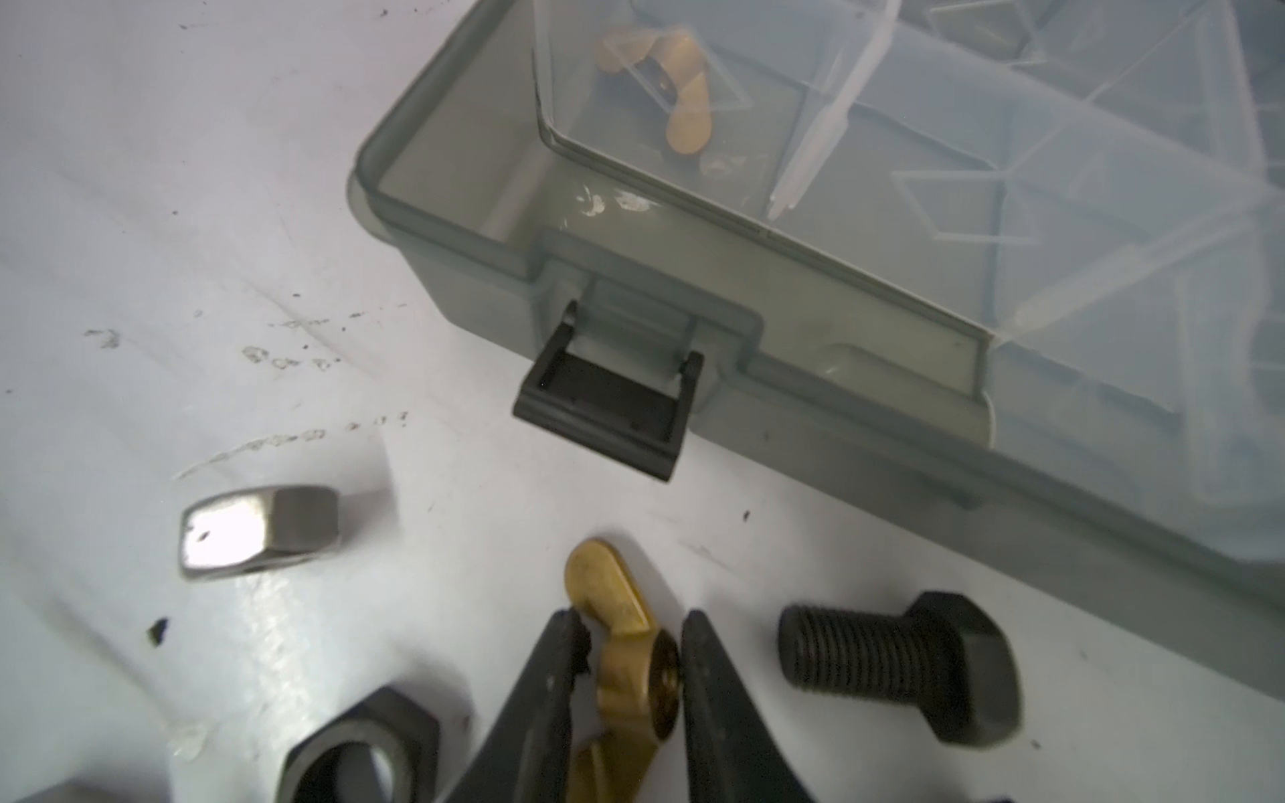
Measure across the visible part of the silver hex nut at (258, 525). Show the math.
Physical size ≈ 1.4 cm
Edge pixels: (252, 488), (266, 568)
Size in pixels = √((266 - 252)² + (568 - 488)²) = 81 px
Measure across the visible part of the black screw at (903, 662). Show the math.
Physical size ≈ 2.4 cm
Edge pixels: (888, 702), (930, 591)
Size in pixels = √((930 - 888)² + (702 - 591)²) = 119 px
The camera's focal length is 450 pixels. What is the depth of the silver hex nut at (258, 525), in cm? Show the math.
Distance from the camera = focal length × physical size / size in pixels = 450 × 1.4 / 81 = 7.8 cm
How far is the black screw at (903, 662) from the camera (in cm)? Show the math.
Distance from the camera = focal length × physical size / size in pixels = 450 × 2.4 / 119 = 9.1 cm
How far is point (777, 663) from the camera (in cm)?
10.2
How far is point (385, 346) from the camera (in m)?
0.116
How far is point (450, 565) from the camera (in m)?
0.102
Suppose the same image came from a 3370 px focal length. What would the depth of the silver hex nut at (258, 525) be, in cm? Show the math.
Distance from the camera = focal length × physical size / size in pixels = 3370 × 1.4 / 81 = 58.2 cm
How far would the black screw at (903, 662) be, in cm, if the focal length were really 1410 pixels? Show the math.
Distance from the camera = focal length × physical size / size in pixels = 1410 × 2.4 / 119 = 28.4 cm
